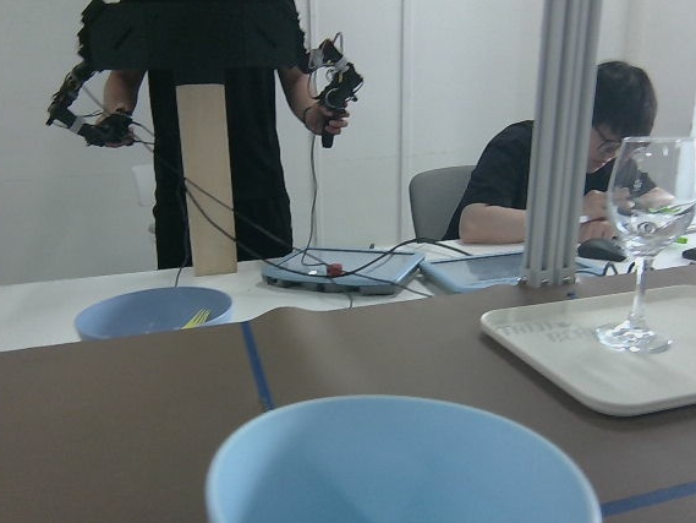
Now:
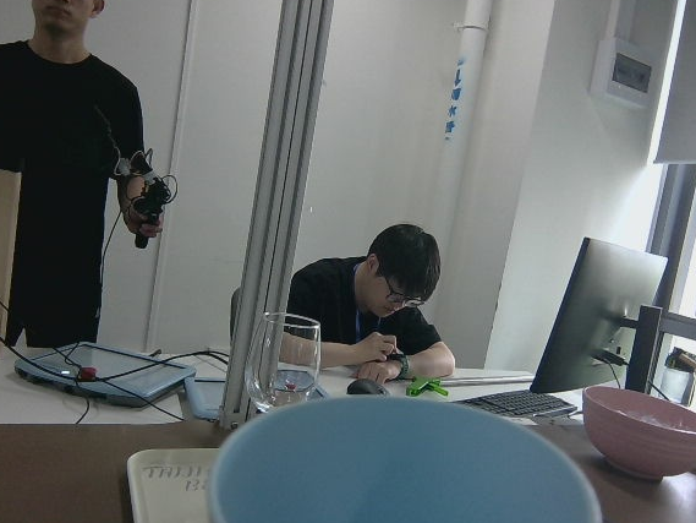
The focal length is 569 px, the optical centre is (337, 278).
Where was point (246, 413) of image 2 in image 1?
[554, 269]
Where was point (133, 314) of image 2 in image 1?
[301, 225]
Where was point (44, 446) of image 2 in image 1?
[385, 321]
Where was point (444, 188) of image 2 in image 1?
[605, 28]
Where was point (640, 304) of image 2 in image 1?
out of view
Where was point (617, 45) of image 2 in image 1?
out of view
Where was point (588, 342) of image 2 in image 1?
out of view
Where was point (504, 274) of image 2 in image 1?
[695, 112]
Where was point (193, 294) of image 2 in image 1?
[353, 196]
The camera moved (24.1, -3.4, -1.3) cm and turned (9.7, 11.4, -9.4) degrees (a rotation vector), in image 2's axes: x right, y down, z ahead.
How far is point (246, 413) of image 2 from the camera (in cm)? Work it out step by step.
Match in image 1: (554, 269)
Lens distortion: small
With the camera's turn undone = (554, 269) rotated by (-9.7, -11.4, 9.4) degrees = (425, 389)
Shift in x = 425 − 246 = 179 px
Pixels from centre = 425 − 337 = 88 px
Depth = (focal length × move right − pixels from centre × move ahead) / shift = (569 × 24.1 − 88 × (-1.3)) / 179 = (13712.9 − (-114.4)) / 179 = 13827.3 / 179 = 77.2 cm
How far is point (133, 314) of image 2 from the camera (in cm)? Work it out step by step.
Match in image 1: (301, 225)
Lens distortion: small
With the camera's turn undone = (301, 225) rotated by (-9.7, -11.4, 9.4) degrees = (186, 306)
Shift in x = 186 − 133 = 53 px
Pixels from centre = 186 − 337 = -151 px
Depth = (focal length × move right − pixels from centre × move ahead) / shift = (569 × 24.1 − (-151) × (-1.3)) / 53 = (13712.9 − 196.3) / 53 = 13516.6 / 53 = 255.0 cm
